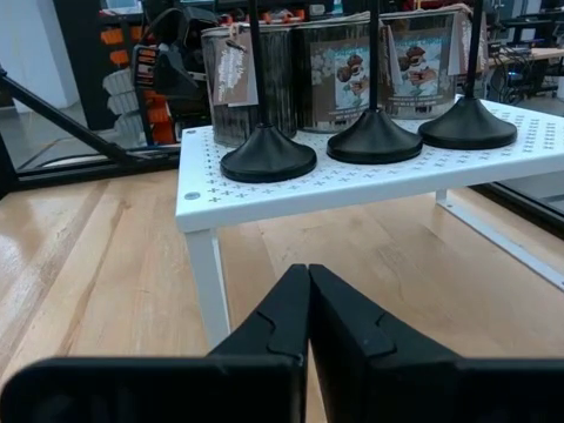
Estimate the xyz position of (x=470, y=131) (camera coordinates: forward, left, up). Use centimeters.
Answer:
(27.6, -13.4, 5.7)

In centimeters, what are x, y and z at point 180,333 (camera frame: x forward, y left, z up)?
(32.3, 8.7, -10.5)

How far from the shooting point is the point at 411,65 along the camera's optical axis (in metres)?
0.347

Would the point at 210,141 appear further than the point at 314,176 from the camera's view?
Yes

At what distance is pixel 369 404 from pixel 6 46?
5.450 metres

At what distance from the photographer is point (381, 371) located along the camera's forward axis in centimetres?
5.4

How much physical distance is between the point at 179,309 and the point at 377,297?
0.599 feet

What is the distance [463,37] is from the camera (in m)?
0.335

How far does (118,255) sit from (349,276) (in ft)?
0.893

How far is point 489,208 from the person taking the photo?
0.485 metres

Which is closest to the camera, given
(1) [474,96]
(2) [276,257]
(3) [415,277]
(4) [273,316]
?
(4) [273,316]

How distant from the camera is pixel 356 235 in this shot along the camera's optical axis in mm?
450

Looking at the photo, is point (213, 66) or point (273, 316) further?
point (213, 66)

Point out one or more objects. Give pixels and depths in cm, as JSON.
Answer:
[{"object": "black holders", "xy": [371, 135], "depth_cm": 26.6}]

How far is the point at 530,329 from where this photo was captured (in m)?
0.300

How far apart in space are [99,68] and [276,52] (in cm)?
412.1

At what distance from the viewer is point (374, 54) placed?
0.867 feet

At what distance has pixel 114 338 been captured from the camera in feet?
1.053
